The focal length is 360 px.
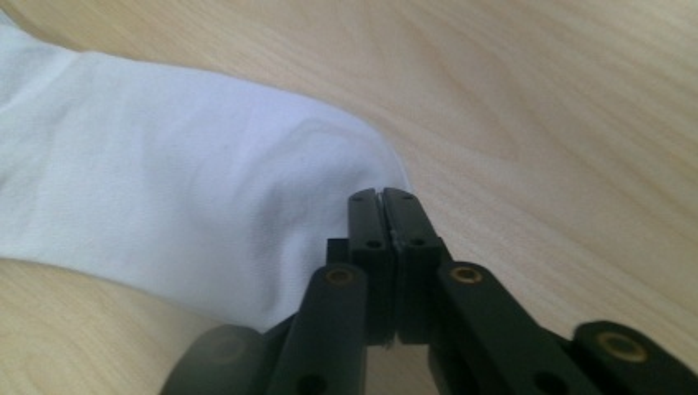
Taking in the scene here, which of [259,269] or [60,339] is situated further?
[60,339]

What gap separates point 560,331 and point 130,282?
155mm

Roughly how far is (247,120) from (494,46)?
10.0 cm

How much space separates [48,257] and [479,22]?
190 mm

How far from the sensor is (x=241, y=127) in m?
0.139

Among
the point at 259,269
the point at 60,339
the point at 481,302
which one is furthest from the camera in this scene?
the point at 60,339

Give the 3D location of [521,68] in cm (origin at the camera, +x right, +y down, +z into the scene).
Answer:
(6.6, -4.9, 13.6)

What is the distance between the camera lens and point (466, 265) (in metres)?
0.074

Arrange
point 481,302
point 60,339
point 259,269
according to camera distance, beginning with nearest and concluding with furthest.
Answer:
point 481,302, point 259,269, point 60,339

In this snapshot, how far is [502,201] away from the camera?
129 millimetres

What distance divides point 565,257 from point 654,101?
6.8 centimetres

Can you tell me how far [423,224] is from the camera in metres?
0.084

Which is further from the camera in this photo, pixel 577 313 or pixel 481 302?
pixel 577 313

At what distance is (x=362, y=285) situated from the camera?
0.223 feet

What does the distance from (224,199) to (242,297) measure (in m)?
0.037

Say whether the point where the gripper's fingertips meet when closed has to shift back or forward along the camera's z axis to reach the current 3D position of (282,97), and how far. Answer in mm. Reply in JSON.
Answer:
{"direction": "forward", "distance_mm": 27}

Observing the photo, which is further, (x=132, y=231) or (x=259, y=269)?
(x=132, y=231)

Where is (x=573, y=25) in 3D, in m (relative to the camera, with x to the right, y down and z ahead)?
(0.087, -0.066, 0.137)

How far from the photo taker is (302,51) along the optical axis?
14.2 cm

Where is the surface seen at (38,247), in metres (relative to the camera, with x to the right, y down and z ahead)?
(-0.119, 0.019, 0.136)

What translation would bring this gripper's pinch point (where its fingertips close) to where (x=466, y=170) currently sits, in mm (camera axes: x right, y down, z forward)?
(35, -16, 19)

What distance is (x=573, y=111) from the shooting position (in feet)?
0.434

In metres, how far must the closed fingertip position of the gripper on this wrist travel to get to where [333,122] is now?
0.043

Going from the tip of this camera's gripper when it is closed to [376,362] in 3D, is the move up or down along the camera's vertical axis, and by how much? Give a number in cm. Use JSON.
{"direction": "down", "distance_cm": 5.1}

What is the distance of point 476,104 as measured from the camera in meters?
0.135

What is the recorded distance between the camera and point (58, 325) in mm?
131

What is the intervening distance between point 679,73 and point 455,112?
0.083m
